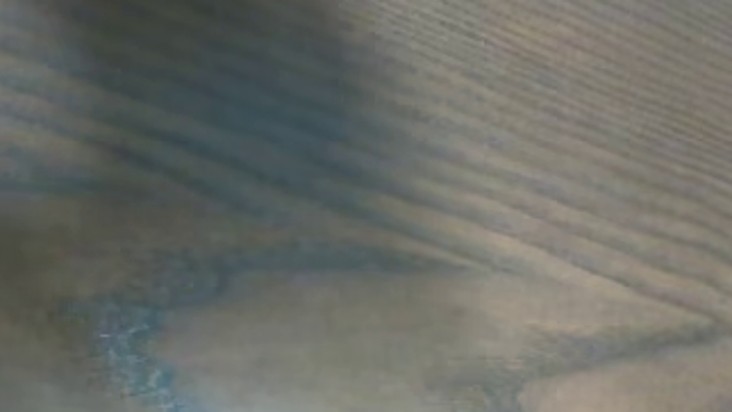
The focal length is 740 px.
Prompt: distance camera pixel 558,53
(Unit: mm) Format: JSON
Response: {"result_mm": 246}

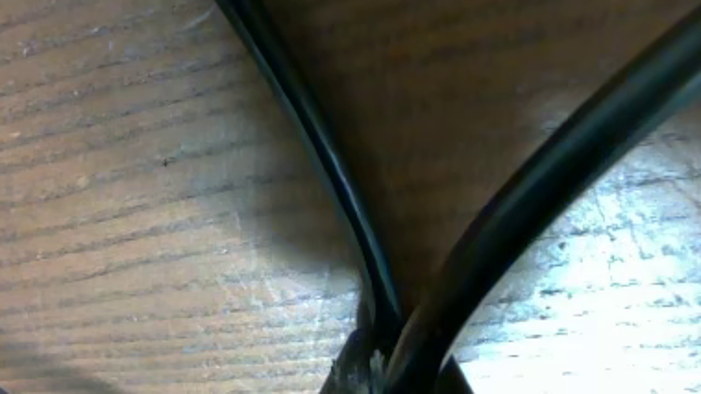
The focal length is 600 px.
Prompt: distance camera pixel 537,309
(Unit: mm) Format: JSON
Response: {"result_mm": 86}

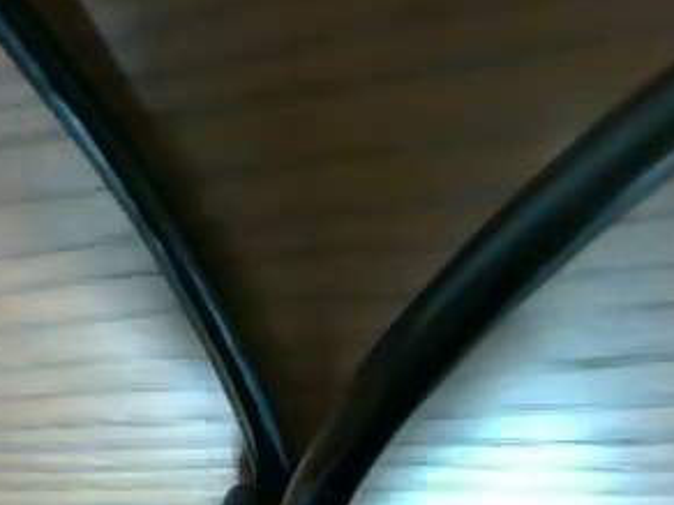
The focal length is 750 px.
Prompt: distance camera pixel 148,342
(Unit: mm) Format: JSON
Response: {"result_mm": 83}

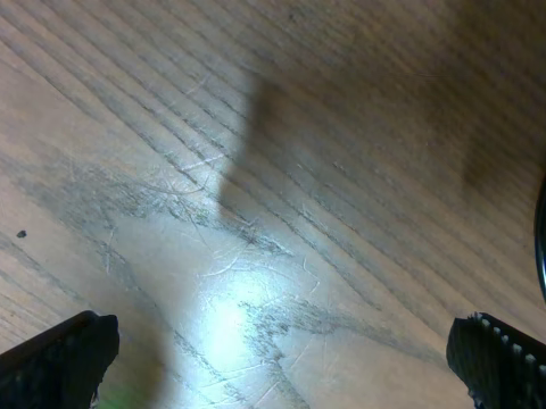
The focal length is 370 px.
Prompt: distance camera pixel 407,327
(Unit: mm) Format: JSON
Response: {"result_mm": 148}

